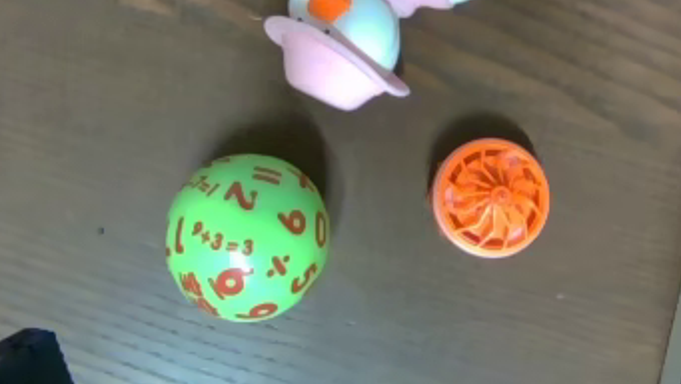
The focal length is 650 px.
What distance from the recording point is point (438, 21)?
1.005ft

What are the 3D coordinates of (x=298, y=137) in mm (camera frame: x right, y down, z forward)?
(-19, -26, 302)

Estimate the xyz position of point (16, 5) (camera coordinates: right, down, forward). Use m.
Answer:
(-0.149, -0.086, 0.296)

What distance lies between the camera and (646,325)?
1.015 ft

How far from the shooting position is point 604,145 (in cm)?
31.0

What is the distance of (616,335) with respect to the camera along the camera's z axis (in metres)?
0.309

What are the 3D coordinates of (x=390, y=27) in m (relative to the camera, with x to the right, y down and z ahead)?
(0.021, -0.068, 0.262)

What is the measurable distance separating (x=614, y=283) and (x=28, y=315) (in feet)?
0.879

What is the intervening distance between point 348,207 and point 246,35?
9.3 cm

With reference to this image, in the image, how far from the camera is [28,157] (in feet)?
0.967

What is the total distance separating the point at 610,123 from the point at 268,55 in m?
0.168

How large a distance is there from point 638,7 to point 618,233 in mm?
113

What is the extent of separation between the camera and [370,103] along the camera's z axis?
0.997 feet

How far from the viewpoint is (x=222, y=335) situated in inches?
11.75

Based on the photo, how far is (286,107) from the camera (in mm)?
302

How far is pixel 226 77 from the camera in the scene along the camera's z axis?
0.985 feet

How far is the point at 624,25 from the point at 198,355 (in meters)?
0.256

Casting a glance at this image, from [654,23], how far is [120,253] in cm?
27.9
